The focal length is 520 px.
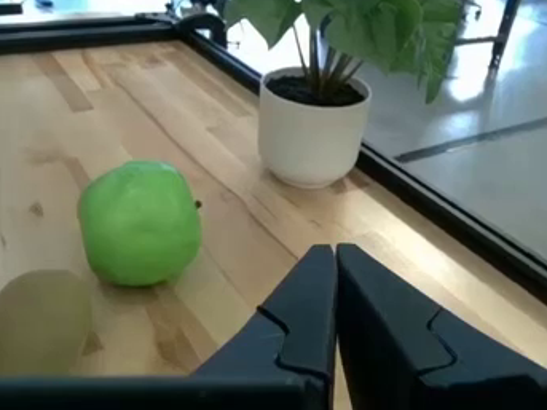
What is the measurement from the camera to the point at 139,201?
304mm

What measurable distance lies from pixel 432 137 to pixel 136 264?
2467 mm

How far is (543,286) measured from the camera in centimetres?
36.0

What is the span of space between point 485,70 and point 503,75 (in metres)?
0.129

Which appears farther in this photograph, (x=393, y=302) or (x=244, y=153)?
(x=244, y=153)

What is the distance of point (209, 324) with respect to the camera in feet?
1.049

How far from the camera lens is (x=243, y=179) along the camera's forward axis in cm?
46.3

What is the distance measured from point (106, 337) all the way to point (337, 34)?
0.226 metres

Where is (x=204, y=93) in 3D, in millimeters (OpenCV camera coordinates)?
(-81, -134, 618)

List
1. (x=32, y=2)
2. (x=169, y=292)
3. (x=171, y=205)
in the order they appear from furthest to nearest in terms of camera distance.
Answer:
(x=32, y=2), (x=169, y=292), (x=171, y=205)

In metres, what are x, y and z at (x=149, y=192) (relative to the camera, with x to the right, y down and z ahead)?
(-0.073, -0.008, 0.308)

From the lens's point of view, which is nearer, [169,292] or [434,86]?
[169,292]

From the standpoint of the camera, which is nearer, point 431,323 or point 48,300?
point 431,323

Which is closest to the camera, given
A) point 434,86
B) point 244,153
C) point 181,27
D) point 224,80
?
point 434,86

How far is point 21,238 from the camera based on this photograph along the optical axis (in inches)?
14.61

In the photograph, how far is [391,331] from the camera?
2.78 inches

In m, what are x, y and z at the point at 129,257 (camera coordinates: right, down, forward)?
(-0.082, 0.030, 0.303)

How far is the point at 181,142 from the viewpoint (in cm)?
50.8

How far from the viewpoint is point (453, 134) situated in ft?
8.639

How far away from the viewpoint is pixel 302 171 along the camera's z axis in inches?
17.18

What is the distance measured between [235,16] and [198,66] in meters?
0.353

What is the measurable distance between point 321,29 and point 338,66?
0.325 feet

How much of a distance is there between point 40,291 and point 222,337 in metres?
0.104
